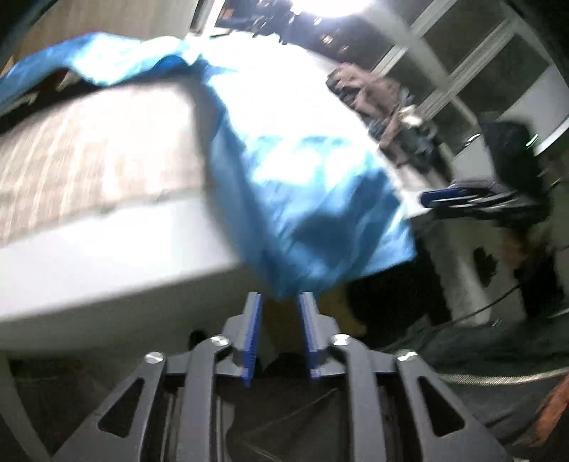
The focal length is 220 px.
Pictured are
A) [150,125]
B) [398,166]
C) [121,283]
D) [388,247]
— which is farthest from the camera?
[398,166]

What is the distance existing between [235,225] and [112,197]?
137 mm

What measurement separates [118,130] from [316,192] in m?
0.275

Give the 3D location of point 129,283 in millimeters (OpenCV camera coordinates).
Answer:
(-129, 37, 150)

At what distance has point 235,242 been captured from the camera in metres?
0.211

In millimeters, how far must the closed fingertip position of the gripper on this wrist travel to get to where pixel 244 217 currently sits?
117

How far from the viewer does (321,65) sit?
2.132 feet

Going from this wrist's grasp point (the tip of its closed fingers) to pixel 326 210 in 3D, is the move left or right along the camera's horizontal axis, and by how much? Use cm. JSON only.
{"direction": "right", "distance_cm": 5.3}

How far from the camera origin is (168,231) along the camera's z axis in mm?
185

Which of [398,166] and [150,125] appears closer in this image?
[150,125]

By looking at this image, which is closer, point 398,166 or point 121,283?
point 121,283

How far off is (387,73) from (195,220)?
1309 mm

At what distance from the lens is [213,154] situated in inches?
9.49

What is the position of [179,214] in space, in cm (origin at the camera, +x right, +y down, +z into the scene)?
(-10.0, -2.4, 19.6)

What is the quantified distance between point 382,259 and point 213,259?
0.243 metres

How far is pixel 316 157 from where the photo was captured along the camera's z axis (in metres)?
0.290

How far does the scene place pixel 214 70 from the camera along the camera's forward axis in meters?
0.295

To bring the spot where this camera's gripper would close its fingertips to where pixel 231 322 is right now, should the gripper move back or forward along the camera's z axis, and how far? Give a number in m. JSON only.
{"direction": "back", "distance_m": 0.036}

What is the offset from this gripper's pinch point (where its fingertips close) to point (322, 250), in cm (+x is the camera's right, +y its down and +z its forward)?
(4.8, -2.2, 12.2)

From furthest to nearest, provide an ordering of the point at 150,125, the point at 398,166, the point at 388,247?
1. the point at 398,166
2. the point at 388,247
3. the point at 150,125

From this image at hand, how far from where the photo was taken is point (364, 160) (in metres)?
0.323

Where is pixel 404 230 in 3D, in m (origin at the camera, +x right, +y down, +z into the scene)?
(0.208, -0.015, 0.326)

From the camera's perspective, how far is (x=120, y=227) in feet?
0.537

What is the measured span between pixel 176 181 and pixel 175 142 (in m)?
0.064

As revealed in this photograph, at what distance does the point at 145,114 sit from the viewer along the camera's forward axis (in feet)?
0.745

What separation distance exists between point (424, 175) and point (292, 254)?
1.839ft

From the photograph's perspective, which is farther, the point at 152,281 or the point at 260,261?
the point at 260,261
